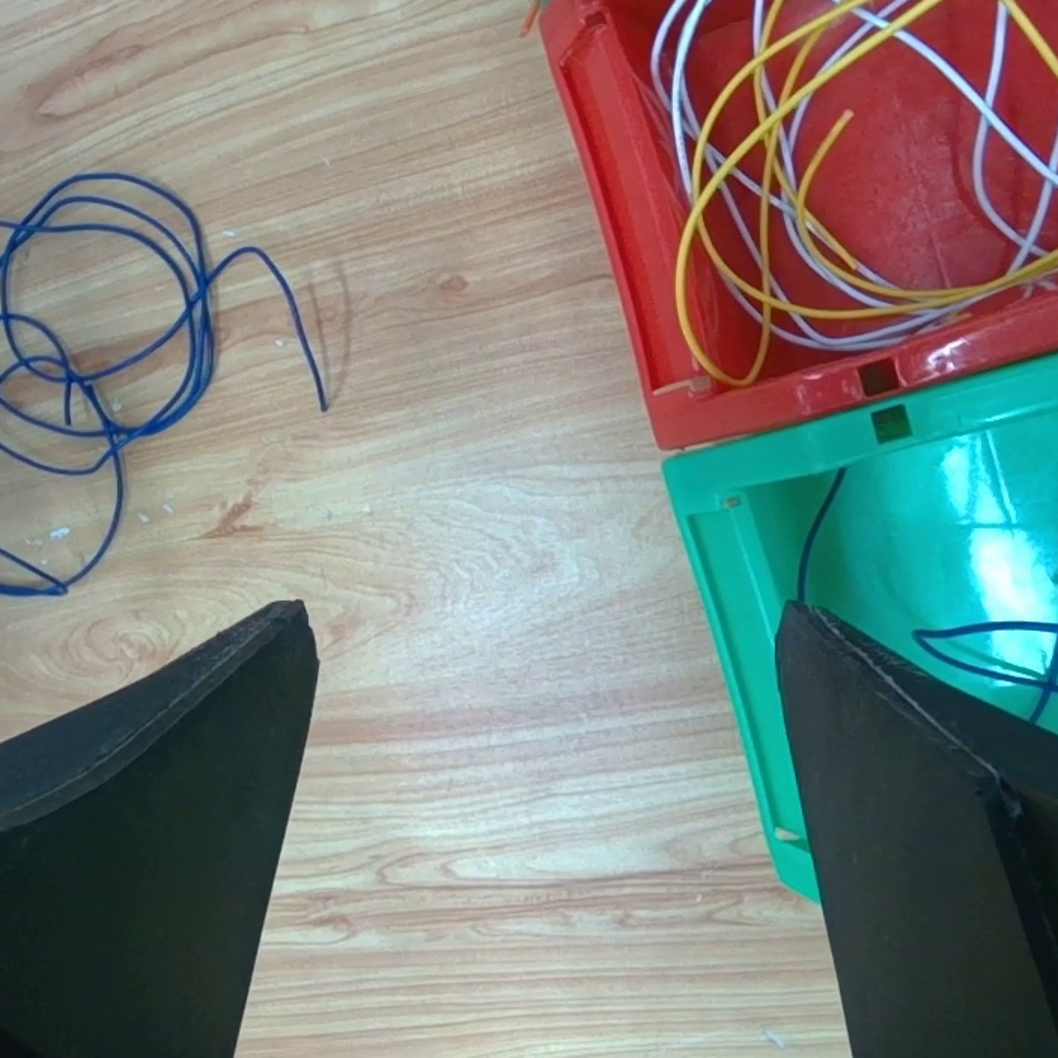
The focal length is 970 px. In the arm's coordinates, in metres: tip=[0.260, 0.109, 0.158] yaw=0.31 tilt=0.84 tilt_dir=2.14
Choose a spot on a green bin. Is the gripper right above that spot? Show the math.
Green bin: at (726, 529)
Where the gripper would land: (685, 532)
Error right in the image ≈ 0.016 m
Error up in the image ≈ 0.005 m
Image right, in the arm's axes = (cos(yaw), sin(yaw)) = (cos(0.31), sin(0.31)) = (0.952, 0.305)
Image up, in the arm's axes = (-sin(yaw), cos(yaw)) = (-0.305, 0.952)
Move = error right * image right + error up * image up = 0.016 * (0.952, 0.305) + 0.005 * (-0.305, 0.952) = (0.014, 0.010) m
New position = tip + move = (0.260, 0.109) + (0.014, 0.010) = (0.274, 0.119) m
Distance to move = sqrt(0.014^2 + 0.010^2) = 0.017 m
Lined up (within 0.02 m)? 0.017 < 0.02, so yes
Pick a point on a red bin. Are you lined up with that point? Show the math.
Red bin: at (771, 393)
Where the gripper would land: (685, 532)
Error right in the image ≈ 0.030 m
Error up in the image ≈ 0.037 m
Image right, in the arm's axes = (cos(yaw), sin(yaw)) = (cos(0.31), sin(0.31)) = (0.952, 0.305)
Image up, in the arm's axes = (-sin(yaw), cos(yaw)) = (-0.305, 0.952)
Move = error right * image right + error up * image up = 0.030 * (0.952, 0.305) + 0.037 * (-0.305, 0.952) = (0.017, 0.044) m
New position = tip + move = (0.260, 0.109) + (0.017, 0.044) = (0.277, 0.153) m
Distance to move = sqrt(0.017^2 + 0.044^2) = 0.047 m
Lined up (within 0.02 m)? 0.047 >= 0.02, so no
